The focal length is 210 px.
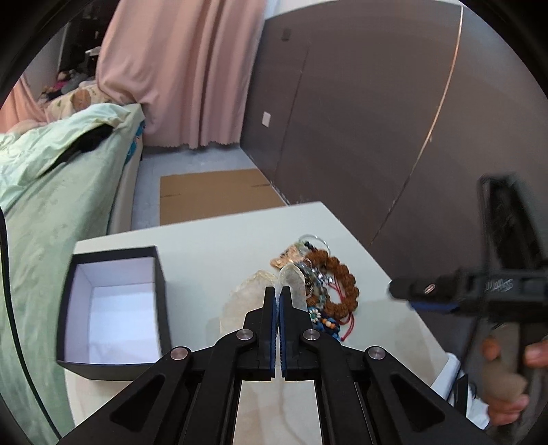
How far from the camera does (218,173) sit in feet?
4.26

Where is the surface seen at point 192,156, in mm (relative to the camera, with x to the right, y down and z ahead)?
(-633, -625, 1438)

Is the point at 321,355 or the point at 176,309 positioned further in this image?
the point at 176,309

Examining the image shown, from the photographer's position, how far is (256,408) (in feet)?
0.46

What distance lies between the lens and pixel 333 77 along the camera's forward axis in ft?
2.22

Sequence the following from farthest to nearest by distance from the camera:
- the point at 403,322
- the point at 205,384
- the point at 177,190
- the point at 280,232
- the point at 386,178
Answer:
the point at 177,190, the point at 386,178, the point at 280,232, the point at 403,322, the point at 205,384

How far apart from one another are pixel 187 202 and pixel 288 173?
56.3cm

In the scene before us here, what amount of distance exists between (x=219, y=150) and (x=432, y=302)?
1.75 m

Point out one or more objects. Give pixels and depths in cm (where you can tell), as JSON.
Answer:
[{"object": "green cover", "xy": [51, 178]}, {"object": "white table", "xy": [204, 249], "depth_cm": 26.5}, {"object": "brown bead bracelet", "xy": [339, 277]}, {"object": "pale shell-petal ornament", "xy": [290, 284]}, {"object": "dark wall", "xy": [376, 102], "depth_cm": 54.8}]

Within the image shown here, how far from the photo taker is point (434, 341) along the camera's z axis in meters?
0.21

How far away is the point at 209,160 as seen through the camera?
56.18 inches

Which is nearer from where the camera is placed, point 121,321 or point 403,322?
point 121,321

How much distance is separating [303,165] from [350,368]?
3.315 feet

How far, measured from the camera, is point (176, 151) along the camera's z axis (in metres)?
1.46

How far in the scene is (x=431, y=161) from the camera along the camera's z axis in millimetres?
449

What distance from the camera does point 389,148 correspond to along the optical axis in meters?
0.57

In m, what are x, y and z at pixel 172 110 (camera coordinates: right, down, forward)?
(-0.723, -0.901, 1.155)

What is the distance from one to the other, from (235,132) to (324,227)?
1497mm
